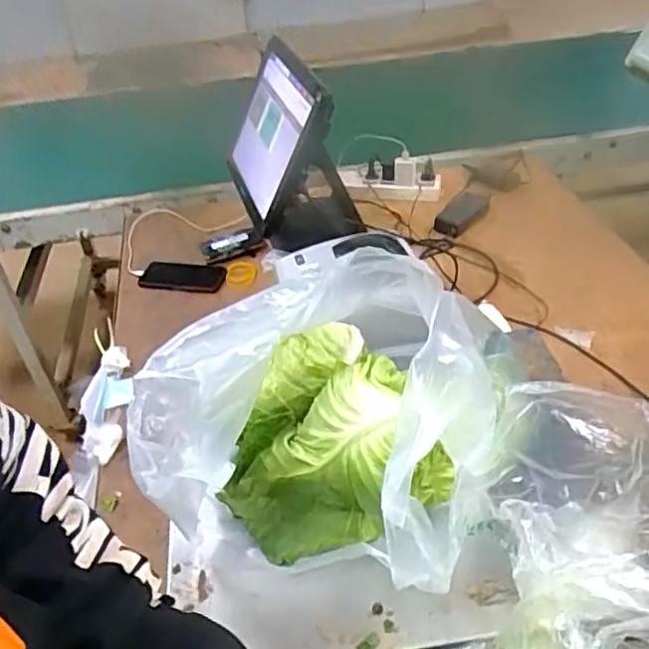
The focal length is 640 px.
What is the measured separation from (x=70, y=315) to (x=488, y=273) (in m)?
1.457

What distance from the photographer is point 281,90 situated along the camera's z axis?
111.1 cm

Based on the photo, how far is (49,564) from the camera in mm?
426

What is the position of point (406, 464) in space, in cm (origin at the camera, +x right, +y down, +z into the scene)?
(6.1, 10.4, 48.0)

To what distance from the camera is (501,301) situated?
1115 millimetres

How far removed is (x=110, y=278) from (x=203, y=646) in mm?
2022

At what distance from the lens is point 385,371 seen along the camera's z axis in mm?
617

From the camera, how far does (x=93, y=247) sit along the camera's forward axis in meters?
2.238

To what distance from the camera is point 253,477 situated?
67.2cm

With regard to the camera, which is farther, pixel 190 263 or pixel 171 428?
pixel 190 263

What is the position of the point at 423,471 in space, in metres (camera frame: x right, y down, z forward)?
(0.095, 0.141, 0.618)

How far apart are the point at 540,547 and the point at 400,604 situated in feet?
0.535

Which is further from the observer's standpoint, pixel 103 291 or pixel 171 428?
pixel 103 291

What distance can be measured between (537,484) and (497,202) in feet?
2.715

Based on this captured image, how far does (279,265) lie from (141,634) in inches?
26.80

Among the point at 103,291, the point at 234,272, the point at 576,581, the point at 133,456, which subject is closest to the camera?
the point at 576,581

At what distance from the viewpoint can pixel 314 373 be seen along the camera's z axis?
691mm

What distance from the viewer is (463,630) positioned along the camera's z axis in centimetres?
57.3

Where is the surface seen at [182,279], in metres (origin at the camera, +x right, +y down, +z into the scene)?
(-0.268, -0.086, 1.216)

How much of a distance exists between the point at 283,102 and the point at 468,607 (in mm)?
844

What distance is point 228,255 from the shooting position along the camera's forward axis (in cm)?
125.3

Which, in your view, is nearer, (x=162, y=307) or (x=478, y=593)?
(x=478, y=593)

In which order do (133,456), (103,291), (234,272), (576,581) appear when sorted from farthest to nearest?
1. (103,291)
2. (234,272)
3. (133,456)
4. (576,581)
